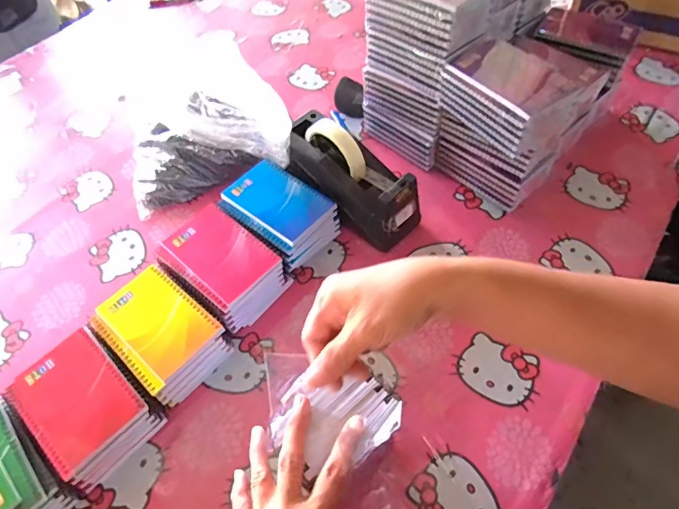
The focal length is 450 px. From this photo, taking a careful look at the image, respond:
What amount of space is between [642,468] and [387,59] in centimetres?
134.5

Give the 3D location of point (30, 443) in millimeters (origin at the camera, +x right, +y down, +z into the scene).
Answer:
(-302, 185, 441)

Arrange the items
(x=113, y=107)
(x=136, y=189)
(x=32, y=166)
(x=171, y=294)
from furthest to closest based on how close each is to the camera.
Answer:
(x=113, y=107)
(x=32, y=166)
(x=136, y=189)
(x=171, y=294)

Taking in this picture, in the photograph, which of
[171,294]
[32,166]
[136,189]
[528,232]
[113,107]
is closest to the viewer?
[171,294]

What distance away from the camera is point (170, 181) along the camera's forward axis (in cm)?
64.5

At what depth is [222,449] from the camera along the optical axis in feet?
1.546

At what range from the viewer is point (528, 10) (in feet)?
2.119

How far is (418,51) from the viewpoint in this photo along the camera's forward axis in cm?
56.2

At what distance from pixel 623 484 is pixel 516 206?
1150mm

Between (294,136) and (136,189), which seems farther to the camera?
(136,189)

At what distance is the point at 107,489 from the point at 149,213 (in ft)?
1.197

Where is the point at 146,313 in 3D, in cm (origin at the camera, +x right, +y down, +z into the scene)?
(-21.6, 6.6, 50.5)

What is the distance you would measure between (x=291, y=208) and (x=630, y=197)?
1.522 ft

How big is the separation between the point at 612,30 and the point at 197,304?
0.688 meters

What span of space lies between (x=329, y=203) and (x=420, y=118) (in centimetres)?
18.5

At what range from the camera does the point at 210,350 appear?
0.494 m

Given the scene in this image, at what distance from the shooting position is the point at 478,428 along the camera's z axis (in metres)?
0.463

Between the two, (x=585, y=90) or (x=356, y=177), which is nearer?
(x=356, y=177)

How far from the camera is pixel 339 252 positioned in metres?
0.598

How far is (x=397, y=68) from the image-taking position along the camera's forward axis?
0.602 m

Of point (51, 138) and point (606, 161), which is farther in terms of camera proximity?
point (51, 138)

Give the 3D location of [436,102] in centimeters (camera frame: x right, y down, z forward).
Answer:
(12.7, -19.8, 58.8)

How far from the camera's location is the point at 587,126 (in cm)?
67.8
